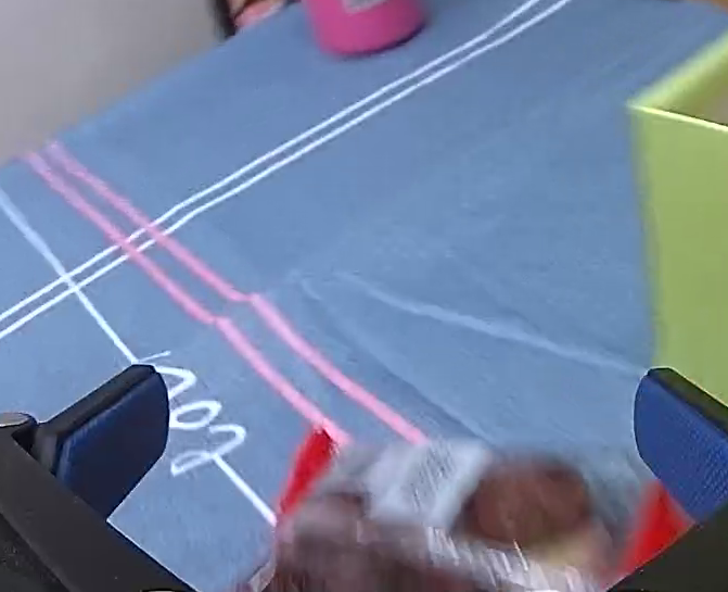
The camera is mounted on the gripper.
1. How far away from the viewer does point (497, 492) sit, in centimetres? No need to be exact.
17
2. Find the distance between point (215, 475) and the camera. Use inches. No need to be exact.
9
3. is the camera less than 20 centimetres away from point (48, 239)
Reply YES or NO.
NO
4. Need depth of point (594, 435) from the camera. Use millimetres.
210
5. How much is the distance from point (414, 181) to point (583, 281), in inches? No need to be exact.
4
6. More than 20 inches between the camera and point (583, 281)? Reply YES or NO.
NO
